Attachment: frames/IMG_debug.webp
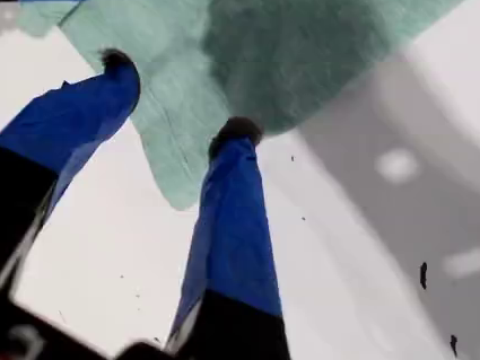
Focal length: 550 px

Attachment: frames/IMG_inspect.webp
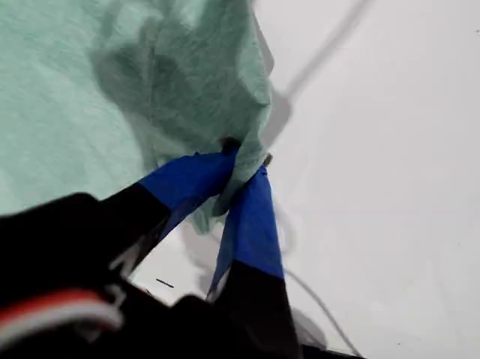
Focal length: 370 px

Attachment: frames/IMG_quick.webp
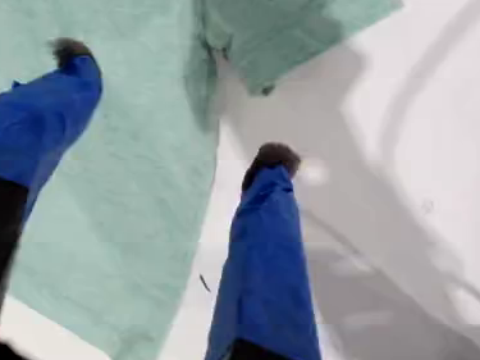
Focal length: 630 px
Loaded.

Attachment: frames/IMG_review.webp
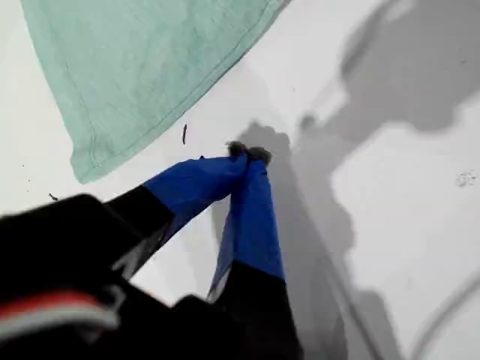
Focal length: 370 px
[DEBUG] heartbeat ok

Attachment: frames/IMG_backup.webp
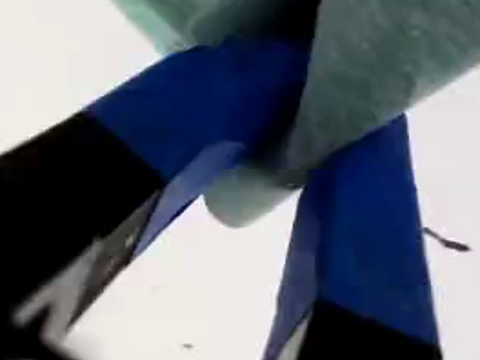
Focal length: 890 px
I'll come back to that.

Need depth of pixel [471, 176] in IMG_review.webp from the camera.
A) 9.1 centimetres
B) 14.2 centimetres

B)

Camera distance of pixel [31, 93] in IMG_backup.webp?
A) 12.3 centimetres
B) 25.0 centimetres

B)

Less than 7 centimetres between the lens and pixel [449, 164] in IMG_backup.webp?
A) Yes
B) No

B)

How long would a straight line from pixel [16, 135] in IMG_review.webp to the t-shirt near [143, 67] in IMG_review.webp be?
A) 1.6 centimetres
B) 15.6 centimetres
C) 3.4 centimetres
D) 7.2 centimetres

B)

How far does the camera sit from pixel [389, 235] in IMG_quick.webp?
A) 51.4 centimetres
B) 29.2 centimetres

B)

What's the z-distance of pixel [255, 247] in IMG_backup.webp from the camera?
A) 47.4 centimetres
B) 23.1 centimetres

B)

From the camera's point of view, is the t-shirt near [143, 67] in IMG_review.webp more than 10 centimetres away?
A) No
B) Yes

B)

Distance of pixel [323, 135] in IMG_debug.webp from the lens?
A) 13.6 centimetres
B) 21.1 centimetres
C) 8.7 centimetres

B)

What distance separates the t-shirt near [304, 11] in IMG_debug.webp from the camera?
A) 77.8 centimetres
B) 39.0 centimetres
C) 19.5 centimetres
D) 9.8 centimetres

C)

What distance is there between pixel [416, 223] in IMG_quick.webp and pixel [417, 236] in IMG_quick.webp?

0.6 centimetres

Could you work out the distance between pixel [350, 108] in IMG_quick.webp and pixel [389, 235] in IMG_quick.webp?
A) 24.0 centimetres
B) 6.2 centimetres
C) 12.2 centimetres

B)

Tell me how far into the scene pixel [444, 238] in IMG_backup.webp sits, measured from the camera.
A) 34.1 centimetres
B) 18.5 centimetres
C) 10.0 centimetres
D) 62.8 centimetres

B)

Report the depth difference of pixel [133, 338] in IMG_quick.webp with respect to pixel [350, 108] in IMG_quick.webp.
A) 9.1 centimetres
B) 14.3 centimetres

A)

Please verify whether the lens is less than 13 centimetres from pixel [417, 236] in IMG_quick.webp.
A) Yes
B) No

B)

